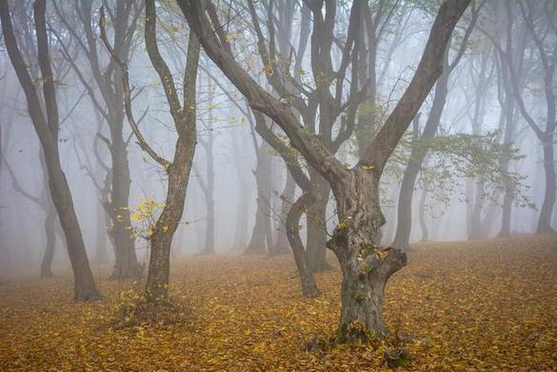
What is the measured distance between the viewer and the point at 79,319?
10.4m

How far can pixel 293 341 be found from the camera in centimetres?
753

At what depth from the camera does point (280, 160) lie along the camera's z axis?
27828mm

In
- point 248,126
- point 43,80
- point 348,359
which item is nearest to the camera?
point 348,359

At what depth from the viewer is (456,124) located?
47.0 metres

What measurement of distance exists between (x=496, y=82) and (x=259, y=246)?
865 inches

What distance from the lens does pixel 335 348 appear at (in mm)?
6523

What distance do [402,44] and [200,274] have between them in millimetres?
29511

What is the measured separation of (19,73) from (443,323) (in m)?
13.0

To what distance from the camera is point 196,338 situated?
26.8 ft

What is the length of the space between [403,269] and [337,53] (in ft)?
65.1

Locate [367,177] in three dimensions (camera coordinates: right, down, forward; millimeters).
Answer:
(1561, -143, 7621)

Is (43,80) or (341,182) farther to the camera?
(43,80)

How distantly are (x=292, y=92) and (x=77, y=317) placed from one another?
38.8ft

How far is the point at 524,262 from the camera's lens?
1316cm

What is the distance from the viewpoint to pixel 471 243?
20062 millimetres

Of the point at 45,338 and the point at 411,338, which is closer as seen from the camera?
the point at 411,338

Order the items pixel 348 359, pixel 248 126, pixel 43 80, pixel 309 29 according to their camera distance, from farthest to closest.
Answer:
1. pixel 248 126
2. pixel 309 29
3. pixel 43 80
4. pixel 348 359

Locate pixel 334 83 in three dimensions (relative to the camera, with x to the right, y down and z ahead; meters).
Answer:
(1.88, -3.43, 14.62)

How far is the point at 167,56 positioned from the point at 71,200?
20885 millimetres

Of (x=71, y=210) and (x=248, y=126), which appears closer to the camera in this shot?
(x=71, y=210)

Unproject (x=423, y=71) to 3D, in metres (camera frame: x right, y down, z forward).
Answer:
(2.80, -2.22, 8.41)

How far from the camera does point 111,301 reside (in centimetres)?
1219
